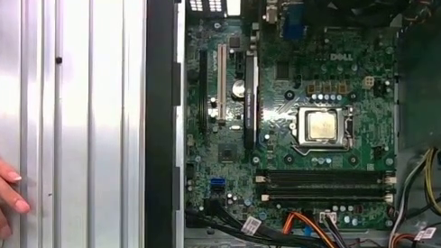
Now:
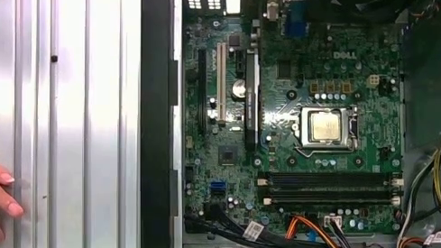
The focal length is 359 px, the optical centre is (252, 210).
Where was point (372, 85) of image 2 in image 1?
[368, 86]
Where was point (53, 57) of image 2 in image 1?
[58, 58]
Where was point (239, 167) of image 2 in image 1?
[238, 164]
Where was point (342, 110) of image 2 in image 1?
[338, 110]
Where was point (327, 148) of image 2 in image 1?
[323, 147]
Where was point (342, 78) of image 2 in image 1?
[338, 79]
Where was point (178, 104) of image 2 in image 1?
[180, 104]
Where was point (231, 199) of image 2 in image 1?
[230, 195]
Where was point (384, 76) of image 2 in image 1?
[379, 77]
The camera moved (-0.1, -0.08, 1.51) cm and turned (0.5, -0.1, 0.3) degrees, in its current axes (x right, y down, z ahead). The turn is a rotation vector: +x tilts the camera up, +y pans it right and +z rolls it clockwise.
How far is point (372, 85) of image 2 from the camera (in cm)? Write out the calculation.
Same point in image 1: (368, 86)
Lens distortion: small
Without the rotation = (368, 86) rotated by (-0.5, 0.1, -0.3) degrees = (368, 89)
Parallax in x = 368 - 372 = -4 px, too small to triangulate
Depth ~ 40.8 cm
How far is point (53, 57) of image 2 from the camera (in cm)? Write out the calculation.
Same point in image 1: (58, 58)
Lens distortion: small
Without the rotation = (58, 58) rotated by (-0.5, 0.1, -0.3) degrees = (59, 63)
Parallax in x = 59 - 53 = 6 px, too small to triangulate
Depth ~ 41.5 cm
